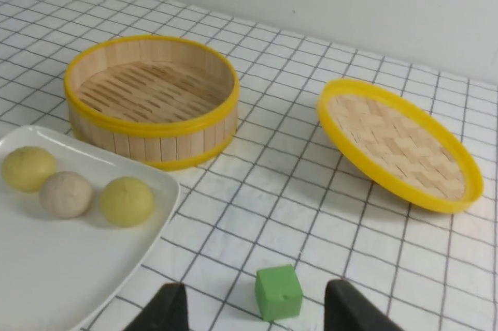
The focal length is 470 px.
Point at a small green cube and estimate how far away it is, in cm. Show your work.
Location: (278, 283)
Edges: (273, 267), (283, 318)
Apparent size = √((283 − 273)² + (318 − 267)²) = 52 px
Physical size ≈ 4.7 cm
Distance from the camera = focal length × physical size ÷ apparent size = 470 × 4.7 ÷ 52 = 42.5 cm
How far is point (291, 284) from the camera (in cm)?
42.3
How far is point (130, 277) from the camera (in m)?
0.457
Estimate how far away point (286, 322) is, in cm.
43.4
